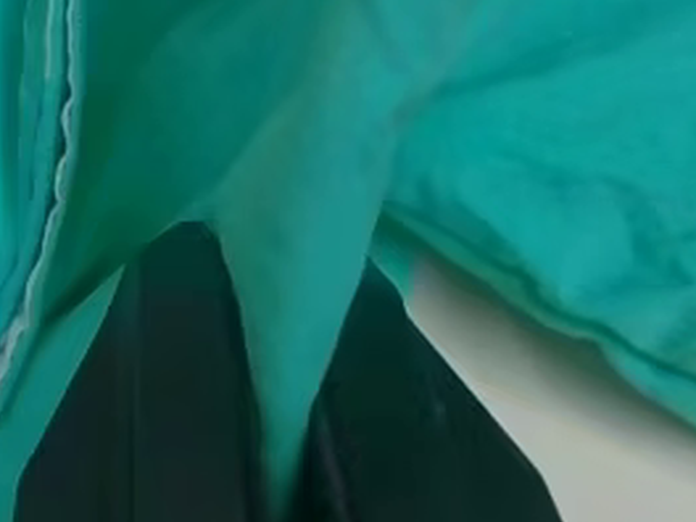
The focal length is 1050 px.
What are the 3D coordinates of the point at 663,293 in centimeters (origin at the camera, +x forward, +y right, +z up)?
(16.4, 4.5, -0.4)

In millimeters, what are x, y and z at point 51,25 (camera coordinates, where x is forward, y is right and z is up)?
(117, -35, 28)

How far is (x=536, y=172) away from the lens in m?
0.158

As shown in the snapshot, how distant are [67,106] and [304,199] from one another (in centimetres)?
6.0

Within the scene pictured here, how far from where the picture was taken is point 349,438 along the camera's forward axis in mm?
65

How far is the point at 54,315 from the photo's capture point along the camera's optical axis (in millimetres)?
122

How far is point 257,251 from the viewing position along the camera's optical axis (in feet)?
0.231

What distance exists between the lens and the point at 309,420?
6.7cm

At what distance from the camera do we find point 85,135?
0.395 feet

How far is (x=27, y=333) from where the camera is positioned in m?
0.120

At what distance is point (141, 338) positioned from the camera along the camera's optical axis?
0.067 metres

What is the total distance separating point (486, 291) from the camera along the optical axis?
0.168 meters

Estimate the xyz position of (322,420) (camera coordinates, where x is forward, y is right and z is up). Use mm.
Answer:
(66, -2, -10)
